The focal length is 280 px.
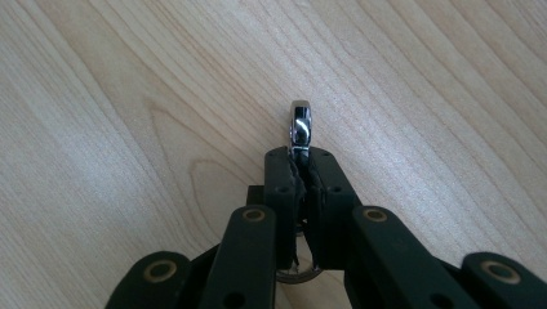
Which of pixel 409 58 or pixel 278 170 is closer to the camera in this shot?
pixel 278 170

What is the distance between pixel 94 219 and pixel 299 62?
0.105 meters

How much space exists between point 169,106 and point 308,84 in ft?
0.188

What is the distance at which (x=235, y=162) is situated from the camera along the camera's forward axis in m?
0.113

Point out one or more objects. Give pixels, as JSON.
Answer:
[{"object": "shiny metal ring", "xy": [299, 126]}]

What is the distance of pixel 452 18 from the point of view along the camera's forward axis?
113mm

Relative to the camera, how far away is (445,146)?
0.112 metres

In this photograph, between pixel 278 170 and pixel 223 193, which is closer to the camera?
pixel 278 170

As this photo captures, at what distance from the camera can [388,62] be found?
11.3 cm

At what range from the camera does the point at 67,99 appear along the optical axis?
0.115 m

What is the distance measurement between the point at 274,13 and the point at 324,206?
83mm

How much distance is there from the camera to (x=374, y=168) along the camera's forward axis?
112mm

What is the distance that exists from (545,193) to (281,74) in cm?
11.5

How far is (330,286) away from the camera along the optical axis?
11.1cm

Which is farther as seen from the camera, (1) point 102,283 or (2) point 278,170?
(1) point 102,283

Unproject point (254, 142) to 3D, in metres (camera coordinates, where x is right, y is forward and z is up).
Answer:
(-0.007, 0.113, 0.005)

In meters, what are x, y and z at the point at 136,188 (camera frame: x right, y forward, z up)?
(-0.055, 0.113, -0.014)

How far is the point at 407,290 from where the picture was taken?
0.048m
